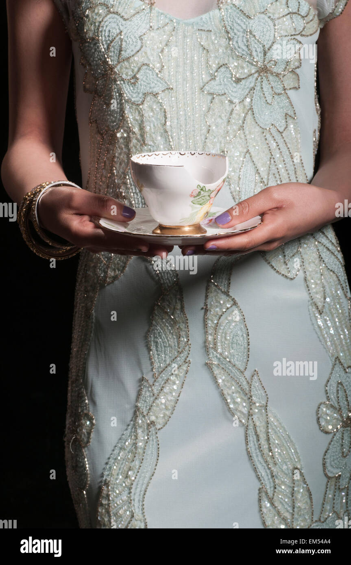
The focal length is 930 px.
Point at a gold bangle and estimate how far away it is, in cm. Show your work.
Pixel: (34, 227)
Endpoints: (24, 196), (59, 259)
Size in pixels = sqrt((59 - 24)**2 + (259 - 196)**2) = 72 px
Actual size ~ 7.1 cm
Depth = focal length * actual size / size in pixels = 930 * 7.1 / 72 = 91.7 cm
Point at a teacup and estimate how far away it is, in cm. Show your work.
Pixel: (178, 187)
Endpoints: (136, 185), (220, 187)
Size in pixels = sqrt((220 - 136)**2 + (187 - 185)**2) = 84 px
Actual size ~ 7.0 cm
Depth = focal length * actual size / size in pixels = 930 * 7.0 / 84 = 77.5 cm
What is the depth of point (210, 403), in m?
0.86
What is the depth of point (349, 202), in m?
0.90
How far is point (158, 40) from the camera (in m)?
0.87
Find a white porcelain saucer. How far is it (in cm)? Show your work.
Pixel: (150, 224)
Endpoints: (95, 222), (256, 227)
Size in pixels = sqrt((256 - 95)**2 + (227 - 222)**2) = 161 px
Actual size ~ 13.1 cm
Depth = focal length * actual size / size in pixels = 930 * 13.1 / 161 = 75.7 cm
